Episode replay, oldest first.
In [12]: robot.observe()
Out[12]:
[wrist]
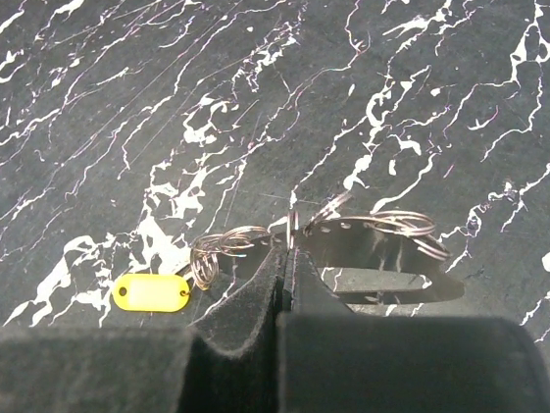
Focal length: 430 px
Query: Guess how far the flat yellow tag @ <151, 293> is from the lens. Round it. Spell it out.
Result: twenty-seven centimetres
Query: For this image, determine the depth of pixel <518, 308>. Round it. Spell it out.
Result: twenty-three centimetres
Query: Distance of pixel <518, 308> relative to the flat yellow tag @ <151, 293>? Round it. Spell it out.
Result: twenty-two centimetres
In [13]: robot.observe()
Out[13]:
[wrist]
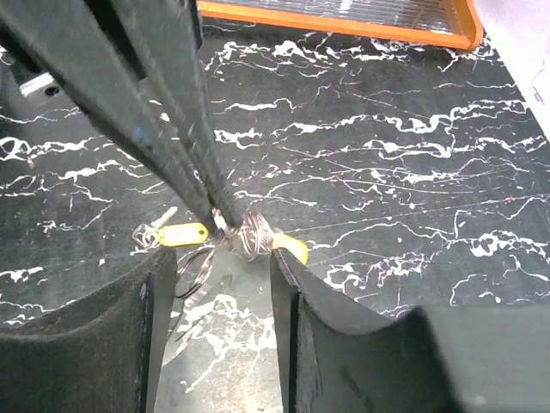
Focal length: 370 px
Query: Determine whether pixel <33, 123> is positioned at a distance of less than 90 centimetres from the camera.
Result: yes
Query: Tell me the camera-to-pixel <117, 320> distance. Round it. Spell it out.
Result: seven centimetres
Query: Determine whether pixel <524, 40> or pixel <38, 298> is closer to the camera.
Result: pixel <38, 298>
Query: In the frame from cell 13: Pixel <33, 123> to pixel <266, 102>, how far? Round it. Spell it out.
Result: twenty-six centimetres
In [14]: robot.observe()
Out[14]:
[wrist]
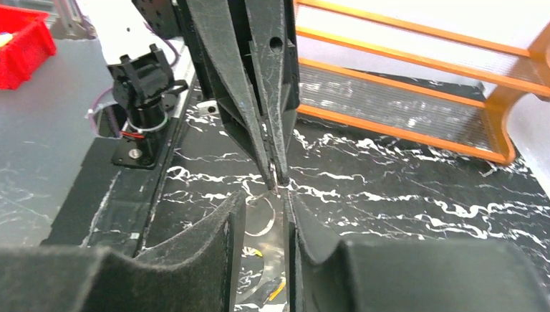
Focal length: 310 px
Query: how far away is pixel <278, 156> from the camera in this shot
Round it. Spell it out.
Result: seventeen centimetres
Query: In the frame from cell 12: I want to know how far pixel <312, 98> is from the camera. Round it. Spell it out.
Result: thirty-one centimetres
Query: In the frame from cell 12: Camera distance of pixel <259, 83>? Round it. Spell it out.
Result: thirty-two centimetres
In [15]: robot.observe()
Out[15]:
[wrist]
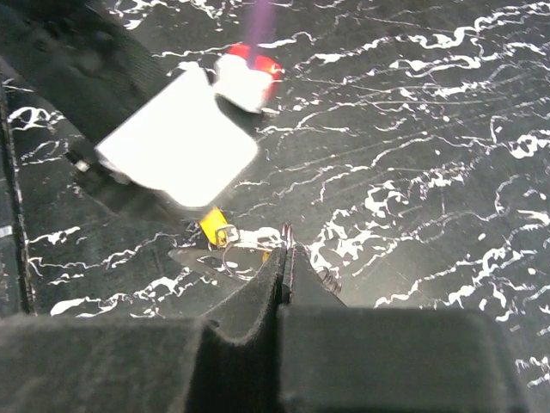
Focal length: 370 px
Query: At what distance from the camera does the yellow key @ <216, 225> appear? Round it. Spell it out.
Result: thirty-six centimetres
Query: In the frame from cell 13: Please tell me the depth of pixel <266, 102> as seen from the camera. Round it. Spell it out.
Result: forty-six centimetres
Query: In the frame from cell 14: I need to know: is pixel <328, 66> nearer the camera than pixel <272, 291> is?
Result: no
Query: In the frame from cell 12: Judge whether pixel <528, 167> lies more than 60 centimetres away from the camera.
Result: no
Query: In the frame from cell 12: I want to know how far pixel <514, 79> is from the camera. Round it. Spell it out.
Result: twenty-nine centimetres
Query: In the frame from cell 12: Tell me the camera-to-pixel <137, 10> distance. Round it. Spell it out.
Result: thirty-seven centimetres
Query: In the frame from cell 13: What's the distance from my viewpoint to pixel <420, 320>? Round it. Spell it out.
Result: three centimetres
